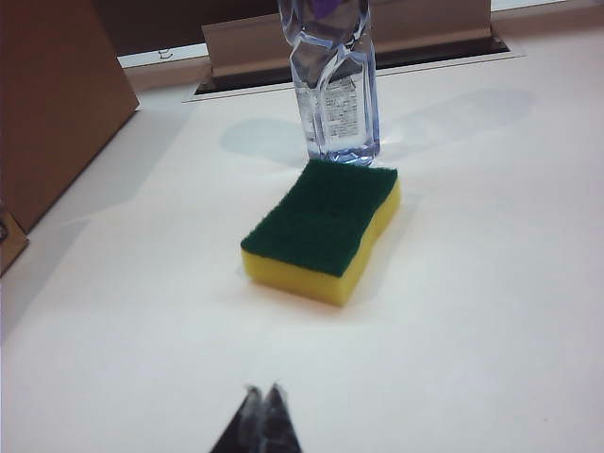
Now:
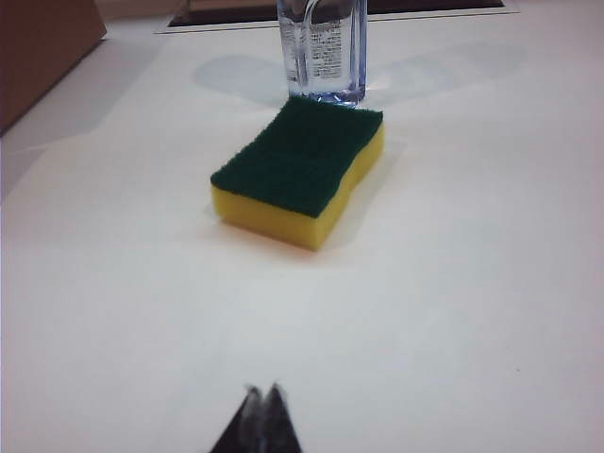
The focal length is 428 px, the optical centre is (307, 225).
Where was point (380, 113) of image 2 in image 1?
[395, 171]
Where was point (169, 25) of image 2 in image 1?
[195, 92]
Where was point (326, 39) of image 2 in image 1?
[341, 102]
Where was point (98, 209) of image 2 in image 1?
[139, 275]
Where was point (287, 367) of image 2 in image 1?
[320, 426]
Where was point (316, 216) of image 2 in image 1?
[340, 276]
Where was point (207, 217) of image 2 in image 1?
[238, 278]
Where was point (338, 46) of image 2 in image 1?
[353, 108]
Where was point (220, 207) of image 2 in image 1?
[250, 269]
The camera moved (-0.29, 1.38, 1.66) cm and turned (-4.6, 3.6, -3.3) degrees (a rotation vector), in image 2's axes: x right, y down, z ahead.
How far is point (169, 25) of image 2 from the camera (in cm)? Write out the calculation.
Match in image 1: (195, 92)
Lens distortion: small
Without the rotation = (195, 92) rotated by (4.6, -3.6, 3.3) degrees = (171, 43)
Shift in y = 43 - 25 = 18 px
Pixels from centre = 43 - 225 = -182 px
Depth = (focal length × move down - pixels from centre × move ahead) / shift = (428 × 1.38 - (-182) × 1.66) / 18 = (590.64 - (-302.12)) / 18 = 892.76 / 18 = 49.6 cm
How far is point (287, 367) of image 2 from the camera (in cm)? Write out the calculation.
Match in image 1: (320, 426)
Lens distortion: small
Without the rotation = (320, 426) rotated by (4.6, -3.6, 3.3) degrees = (283, 385)
Shift in y = 385 - 367 = 18 px
Pixels from centre = 385 - 225 = 160 px
Depth = (focal length × move down - pixels from centre × move ahead) / shift = (428 × 1.38 - 160 × 1.66) / 18 = (590.64 - 265.6) / 18 = 325.04 / 18 = 18.1 cm
